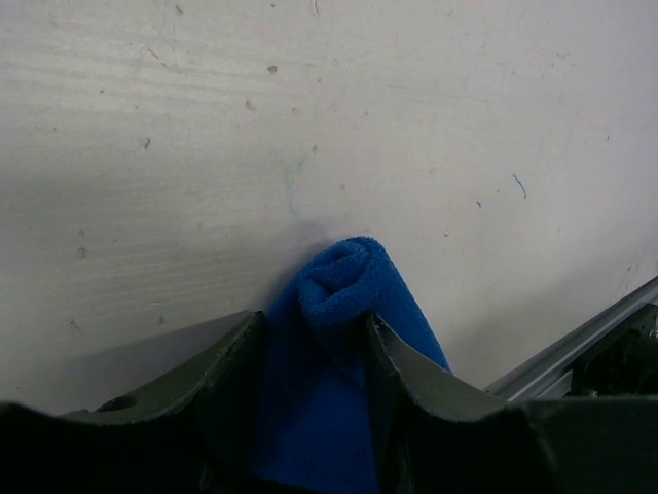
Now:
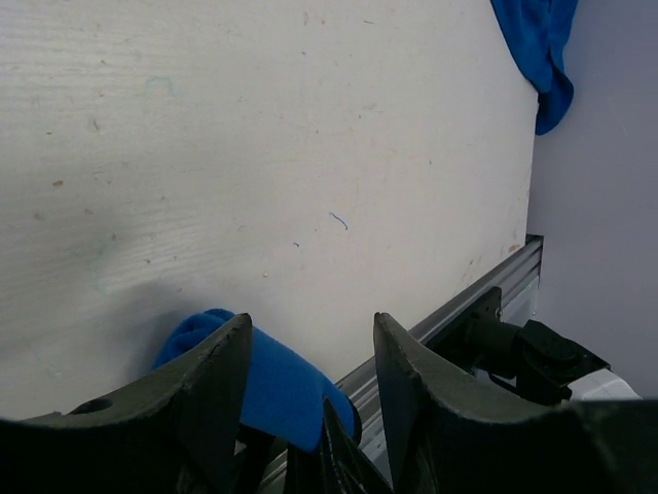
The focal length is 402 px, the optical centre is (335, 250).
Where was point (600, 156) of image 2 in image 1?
out of view
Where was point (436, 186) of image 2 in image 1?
[609, 168]
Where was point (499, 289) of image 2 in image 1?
[654, 307]
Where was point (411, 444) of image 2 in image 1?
on the gripper
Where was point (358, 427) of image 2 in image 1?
moved
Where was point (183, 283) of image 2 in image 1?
[371, 223]
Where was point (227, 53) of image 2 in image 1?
out of view
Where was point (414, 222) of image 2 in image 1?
[585, 206]
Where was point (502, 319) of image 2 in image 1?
[652, 344]
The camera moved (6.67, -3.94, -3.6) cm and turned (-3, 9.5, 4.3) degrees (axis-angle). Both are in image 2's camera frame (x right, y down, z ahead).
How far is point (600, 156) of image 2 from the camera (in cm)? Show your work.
Match in image 1: out of view, so can't triangulate
Depth ≈ 59.7 cm
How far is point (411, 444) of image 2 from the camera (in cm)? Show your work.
Match in image 1: it moves with the camera, so can't triangulate
Depth ≈ 8.1 cm
